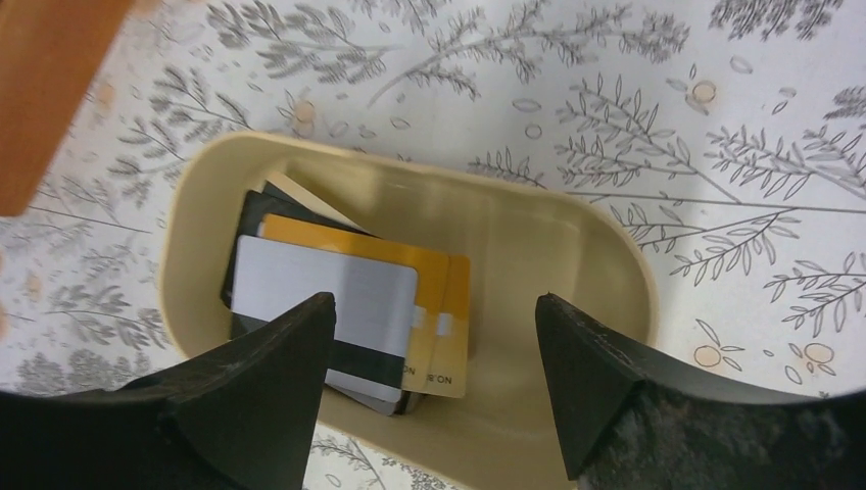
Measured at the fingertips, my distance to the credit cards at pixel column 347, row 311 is 4.6 cm.
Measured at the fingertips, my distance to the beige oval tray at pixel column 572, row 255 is 5.9 cm.
